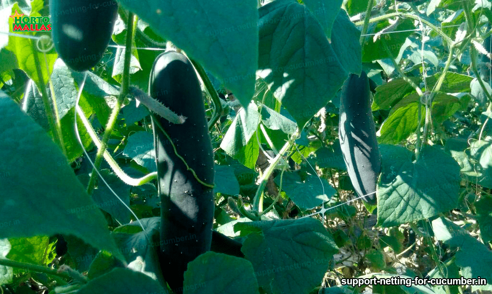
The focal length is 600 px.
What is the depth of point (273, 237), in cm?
58.4
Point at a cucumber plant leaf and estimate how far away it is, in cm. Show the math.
Location: (416, 185)
Edge pixels: (377, 202), (459, 165)
Size in the image = sqrt((459 - 377)^2 + (202 - 165)^2) = 90 px
Real size ≈ 11.0 cm
Depth = focal length * real size / size in the image = 600 * 11.0 / 90 = 73.3 cm
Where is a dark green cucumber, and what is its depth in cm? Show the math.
Location: (174, 170)
Edge pixels: (174, 51), (180, 292)
Size in the image = sqrt((180 - 174)^2 + (292 - 51)^2) = 241 px
Real size ≈ 20.0 cm
Depth = focal length * real size / size in the image = 600 * 20.0 / 241 = 49.8 cm
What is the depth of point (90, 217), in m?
0.351
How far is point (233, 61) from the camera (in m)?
0.344
